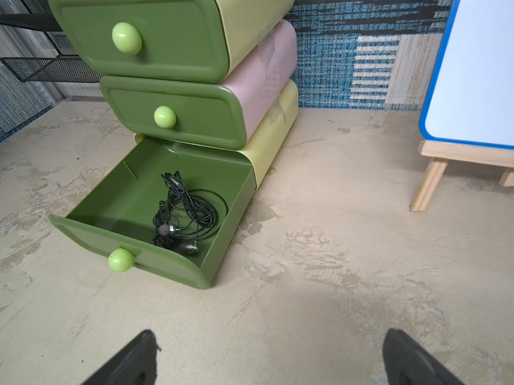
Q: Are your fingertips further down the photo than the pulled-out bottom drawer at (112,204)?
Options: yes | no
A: yes
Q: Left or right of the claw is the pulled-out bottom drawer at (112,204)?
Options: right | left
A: left
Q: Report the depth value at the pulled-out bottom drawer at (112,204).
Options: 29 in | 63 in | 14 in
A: 14 in
